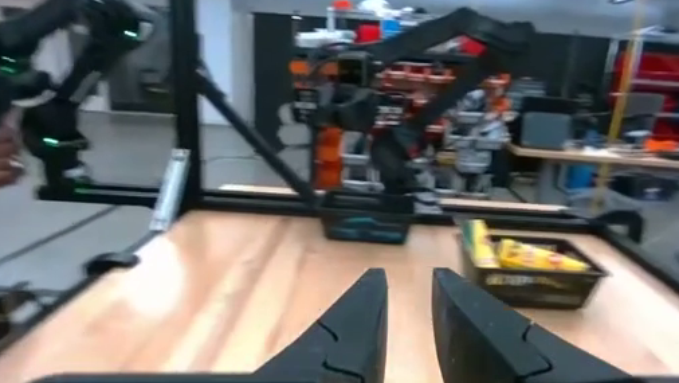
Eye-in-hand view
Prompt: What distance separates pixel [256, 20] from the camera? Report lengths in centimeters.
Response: 465.1

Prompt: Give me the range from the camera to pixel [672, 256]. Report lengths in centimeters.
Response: 283.3

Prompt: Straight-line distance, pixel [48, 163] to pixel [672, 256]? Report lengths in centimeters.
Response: 349.9

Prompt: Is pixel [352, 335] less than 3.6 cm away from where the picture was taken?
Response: No.

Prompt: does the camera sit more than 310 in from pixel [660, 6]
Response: No.

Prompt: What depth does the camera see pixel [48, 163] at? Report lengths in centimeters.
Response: 79.3

